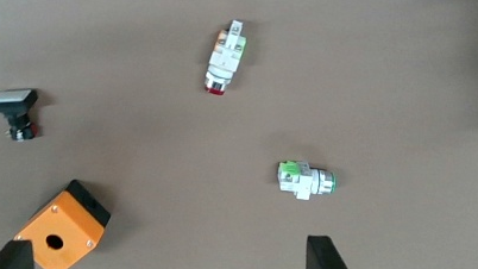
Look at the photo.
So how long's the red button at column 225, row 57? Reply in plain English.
Along its longest axis, the red button at column 225, row 57 measures 8 centimetres.
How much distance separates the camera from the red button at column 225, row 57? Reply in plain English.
The range from the camera to the red button at column 225, row 57 is 49 centimetres.
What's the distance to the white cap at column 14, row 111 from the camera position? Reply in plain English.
The white cap at column 14, row 111 sits 53 centimetres from the camera.
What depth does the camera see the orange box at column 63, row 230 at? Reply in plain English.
The distance between the lens and the orange box at column 63, row 230 is 53 centimetres.
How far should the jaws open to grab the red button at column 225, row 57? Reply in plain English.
The real width of the red button at column 225, row 57 is roughly 3 centimetres.
